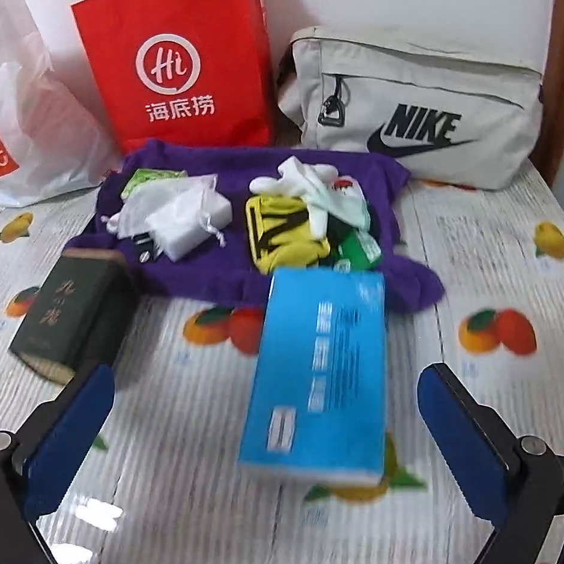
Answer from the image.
### If something struck the green packet @ (x=143, y=175) on its left as seen in the photo, would the green packet @ (x=143, y=175) move toward the middle or the edge of the frame?
the middle

### In a Ken Burns effect going from the blue tissue pack @ (x=317, y=405) to the green packet @ (x=143, y=175), does the view drift left or right?
left

### Reading the photo row by row from the bottom, which of the green packet @ (x=143, y=175) or the blue tissue pack @ (x=317, y=405) would you reach first?
the blue tissue pack

